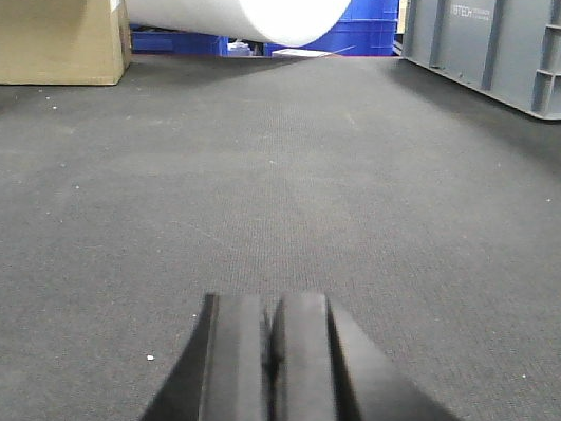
<question>What is the Euclidean distance between the spot at (510,150) and the spot at (68,249)? (Unit: cm)</question>
<answer>54.0cm.</answer>
<question>which one is more distant the spot at (510,150) or the spot at (68,249)</question>
<answer>The spot at (510,150).</answer>
<question>Looking at this photo, what's the depth of the spot at (226,254)? (Unit: cm)</question>
<answer>43.2cm.</answer>
<question>Give me the range from the camera to the spot at (357,391). (Unit: cm)</question>
<answer>7.8cm.</answer>
<question>Please estimate how far the spot at (249,183) lies from the spot at (357,391). (Unit: cm)</question>
<answer>49.5cm.</answer>
